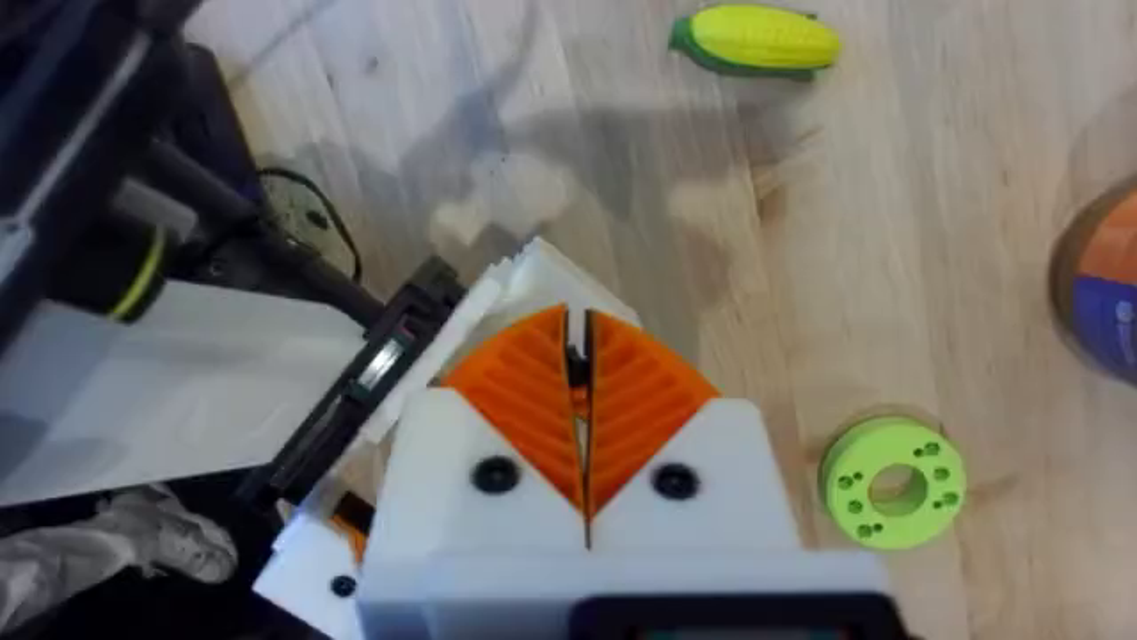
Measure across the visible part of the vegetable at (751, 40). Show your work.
Actual span ≈ 9.1 cm
Edges: (670, 35), (841, 46)
Span in the image = √((841 − 670)² + (46 − 35)²) = 171 px
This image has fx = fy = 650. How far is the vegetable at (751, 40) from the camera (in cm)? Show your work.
Distance from the camera = focal length × actual span / span in the image = 650 × 9.1 / 171 = 34.6 cm
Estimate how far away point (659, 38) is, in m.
0.37
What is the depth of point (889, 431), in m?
0.41
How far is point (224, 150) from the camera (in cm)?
37.6
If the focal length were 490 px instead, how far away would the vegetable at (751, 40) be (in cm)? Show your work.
Distance from the camera = focal length × actual span / span in the image = 490 × 9.1 / 171 = 26.1 cm
